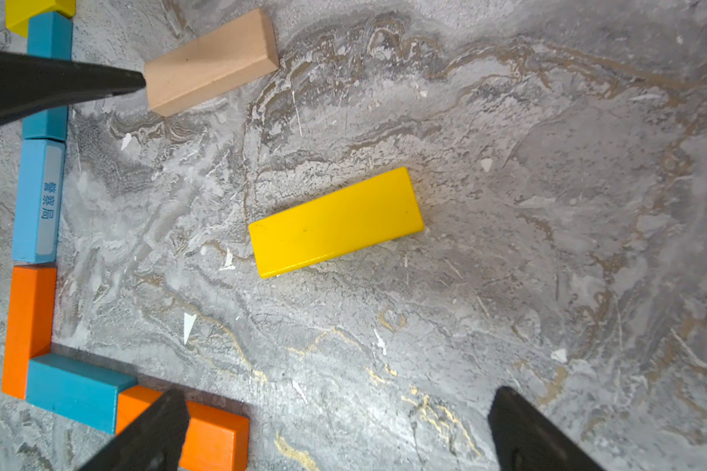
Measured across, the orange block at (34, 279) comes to 31 mm.
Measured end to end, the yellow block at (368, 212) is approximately 91 mm.
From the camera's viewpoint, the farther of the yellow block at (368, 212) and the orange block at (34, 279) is the orange block.
